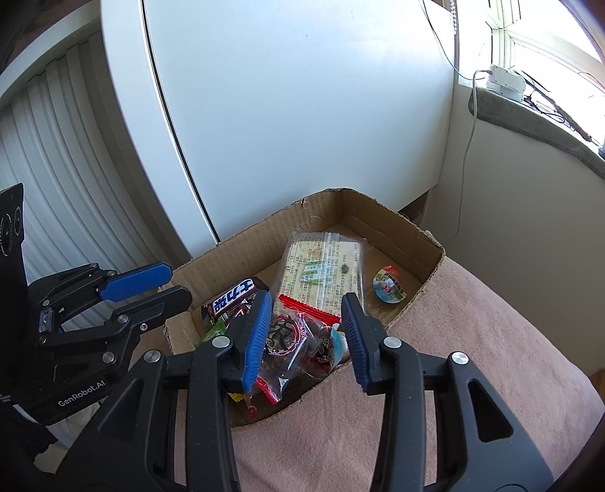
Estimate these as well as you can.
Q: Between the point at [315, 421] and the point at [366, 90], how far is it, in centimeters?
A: Around 41 centimeters.
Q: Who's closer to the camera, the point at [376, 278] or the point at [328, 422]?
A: The point at [328, 422], I think.
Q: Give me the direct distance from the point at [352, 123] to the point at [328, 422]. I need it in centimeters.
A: Roughly 37 centimeters in a straight line.
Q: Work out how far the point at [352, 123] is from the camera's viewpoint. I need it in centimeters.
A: The depth is 31 centimeters.
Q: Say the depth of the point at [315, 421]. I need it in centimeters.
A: About 16 centimeters from the camera.
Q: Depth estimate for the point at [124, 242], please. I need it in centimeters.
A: 32 centimeters or so.
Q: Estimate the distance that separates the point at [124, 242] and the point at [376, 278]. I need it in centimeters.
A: Looks like 40 centimeters.
